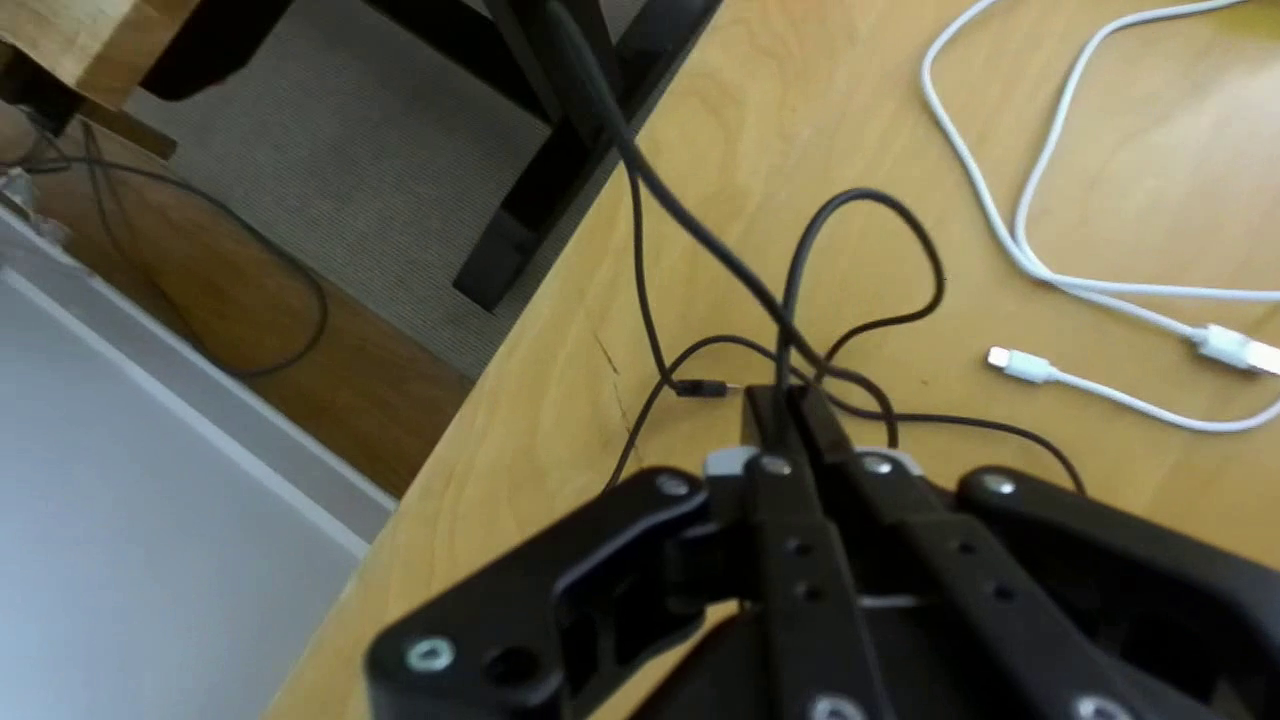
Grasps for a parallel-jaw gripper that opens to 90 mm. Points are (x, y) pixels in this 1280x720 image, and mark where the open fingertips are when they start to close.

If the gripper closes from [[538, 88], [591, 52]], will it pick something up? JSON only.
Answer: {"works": false, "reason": "off_balance"}

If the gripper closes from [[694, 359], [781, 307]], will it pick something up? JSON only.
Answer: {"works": false, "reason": "off_balance"}

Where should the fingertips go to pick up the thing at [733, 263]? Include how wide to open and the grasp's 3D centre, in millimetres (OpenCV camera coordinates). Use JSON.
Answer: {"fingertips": [[590, 169], [660, 127]], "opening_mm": 29, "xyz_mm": [-7, -78, 265]}

